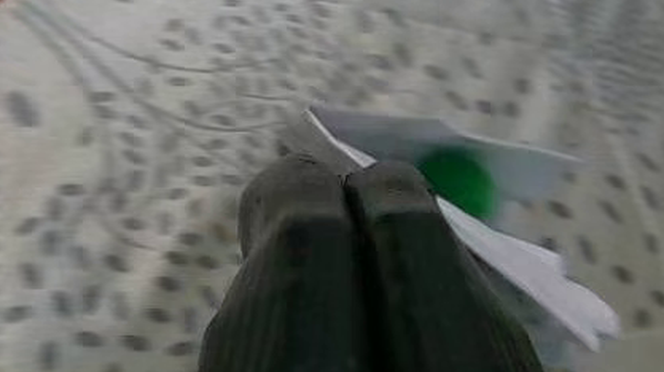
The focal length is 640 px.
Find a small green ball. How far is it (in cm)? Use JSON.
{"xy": [454, 170], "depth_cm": 16.2}
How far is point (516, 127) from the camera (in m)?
0.202
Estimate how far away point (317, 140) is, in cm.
15.6
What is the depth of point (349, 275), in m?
0.068
